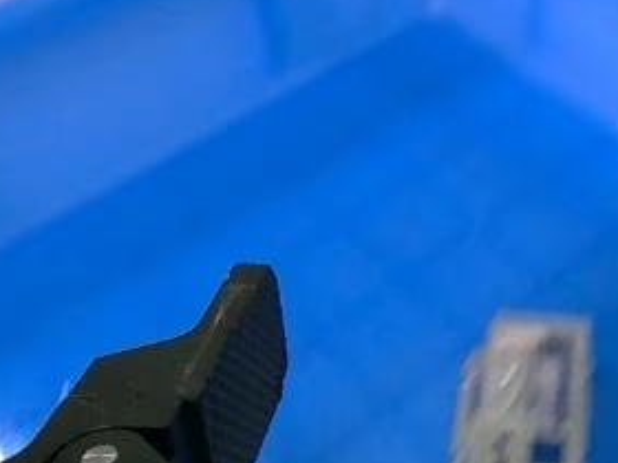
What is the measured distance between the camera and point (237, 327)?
140 millimetres

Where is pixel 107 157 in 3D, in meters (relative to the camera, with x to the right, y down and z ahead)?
(-0.062, -0.024, 0.330)

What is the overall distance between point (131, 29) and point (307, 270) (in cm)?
9.2

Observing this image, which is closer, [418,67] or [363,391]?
[363,391]

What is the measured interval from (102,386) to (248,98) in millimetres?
229

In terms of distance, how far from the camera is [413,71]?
350 mm

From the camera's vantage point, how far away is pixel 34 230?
0.33 m

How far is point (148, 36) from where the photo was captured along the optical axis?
1.040ft

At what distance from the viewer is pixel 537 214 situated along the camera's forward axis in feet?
0.97

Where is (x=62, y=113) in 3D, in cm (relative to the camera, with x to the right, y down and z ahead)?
(-7.2, -3.6, 31.6)

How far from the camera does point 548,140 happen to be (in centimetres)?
31.8

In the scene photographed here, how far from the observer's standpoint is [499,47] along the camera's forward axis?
0.35 m

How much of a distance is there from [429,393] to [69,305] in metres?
0.11

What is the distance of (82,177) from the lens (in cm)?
33.0

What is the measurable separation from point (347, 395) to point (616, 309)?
0.08 m

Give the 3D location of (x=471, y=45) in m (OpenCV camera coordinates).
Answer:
(0.061, -0.070, 0.356)

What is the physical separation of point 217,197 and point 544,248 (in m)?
0.11

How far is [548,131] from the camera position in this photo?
0.32 m

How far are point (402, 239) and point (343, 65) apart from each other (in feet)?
0.29

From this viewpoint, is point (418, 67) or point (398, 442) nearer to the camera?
point (398, 442)
